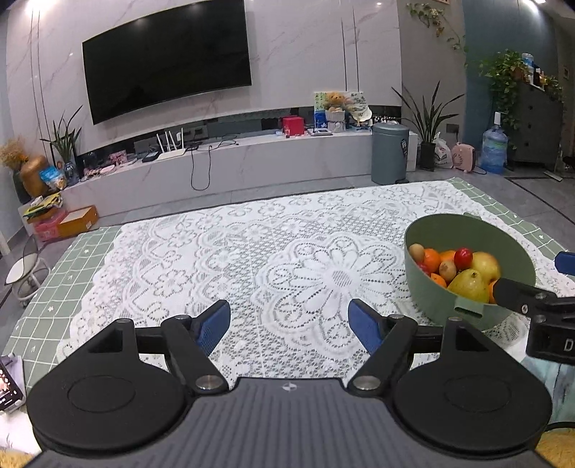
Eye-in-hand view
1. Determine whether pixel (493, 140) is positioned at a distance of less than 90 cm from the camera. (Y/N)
N.
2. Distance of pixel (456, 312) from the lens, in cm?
23.5 cm.
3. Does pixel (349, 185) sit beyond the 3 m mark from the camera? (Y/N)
N.
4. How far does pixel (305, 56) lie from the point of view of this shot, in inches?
63.3 in.
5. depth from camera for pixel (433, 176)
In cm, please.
184.7 cm.
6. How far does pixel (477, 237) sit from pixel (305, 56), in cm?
183.0 cm.
